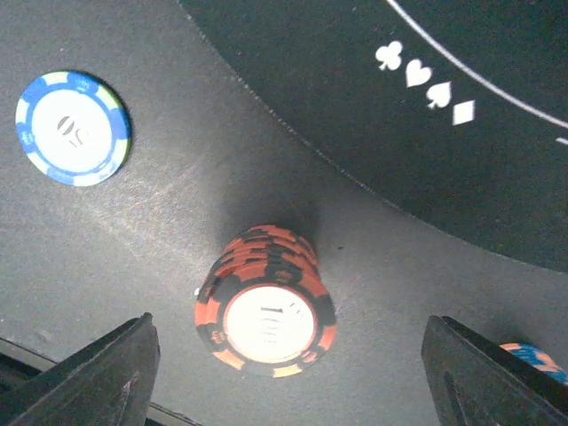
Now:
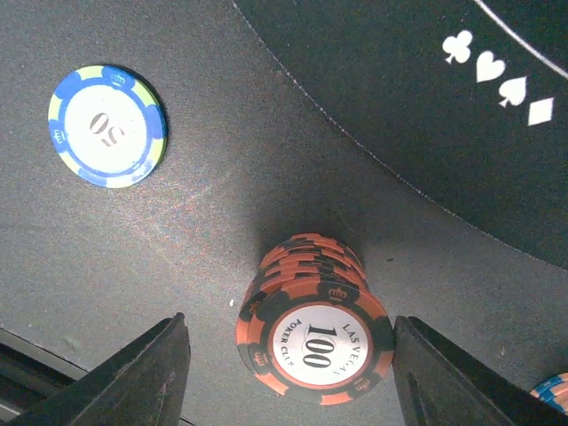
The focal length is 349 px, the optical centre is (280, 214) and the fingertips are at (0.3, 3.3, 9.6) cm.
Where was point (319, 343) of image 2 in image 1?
[269, 321]
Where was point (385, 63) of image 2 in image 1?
[326, 69]
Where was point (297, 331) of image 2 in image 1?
[249, 311]
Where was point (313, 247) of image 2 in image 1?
[267, 236]
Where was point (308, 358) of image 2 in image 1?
[260, 336]
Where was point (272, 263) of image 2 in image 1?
[229, 251]
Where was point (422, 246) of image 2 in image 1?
[368, 234]
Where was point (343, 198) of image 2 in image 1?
[294, 192]
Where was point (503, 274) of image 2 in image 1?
[440, 259]
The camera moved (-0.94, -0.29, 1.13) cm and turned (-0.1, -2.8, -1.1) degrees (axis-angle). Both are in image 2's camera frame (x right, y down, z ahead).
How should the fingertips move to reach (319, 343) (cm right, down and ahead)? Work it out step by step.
In image 1: (269, 321)
Lens distortion: small
Corrected for the turn = (269, 321) rotated by (0.1, 2.8, 1.1) degrees = (284, 320)
Parallax in x = 284 − 319 = -35 px
Pixels from centre = 284 − 280 = 4 px
Depth = (focal length × move right − pixels from centre × move ahead) ÷ parallax = (349 × (-0.94) − 4 × 1.13) ÷ (-35) = (-328.06 − 4.52) ÷ (-35) = -332.58 ÷ (-35) = 9.5 cm
Right of the camera = (x − centre x) × depth ÷ focal length = (319 − 280) × 9.5 ÷ 349 = 1.1 cm
Down from the camera = (y − centre y) × depth ÷ focal length = (343 − 214) × 9.5 ÷ 349 = 3.5 cm
Offset = (right, down, depth) − fingertips = (1.1, 3.5, 9.5) − (0.3, 3.3, 9.6) = (0.8, 0.2, -0.1) cm
Between the fingers? yes
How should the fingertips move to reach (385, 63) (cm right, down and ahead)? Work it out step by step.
In image 1: (326, 69)
Lens distortion: small
Corrected for the turn = (326, 69) rotated by (0.1, 2.8, 1.1) degrees = (346, 68)
Parallax in x = 346 − 385 = -39 px
Pixels from centre = 346 − 280 = 66 px
Depth = (focal length × move right − pixels from centre × move ahead) ÷ parallax = (349 × (-0.94) − 66 × 1.13) ÷ (-39) = (-328.06 − 74.58) ÷ (-39) = -402.64 ÷ (-39) = 10.3 cm
Right of the camera = (x − centre x) × depth ÷ focal length = (385 − 280) × 10.3 ÷ 349 = 3.1 cm
Down from the camera = (y − centre y) × depth ÷ focal length = (63 − 214) × 10.3 ÷ 349 = -4.5 cm
Offset = (right, down, depth) − fingertips = (3.1, -4.5, 10.3) − (0.3, 3.3, 9.6) = (2.8, -7.8, 0.7) cm
Between the fingers? no
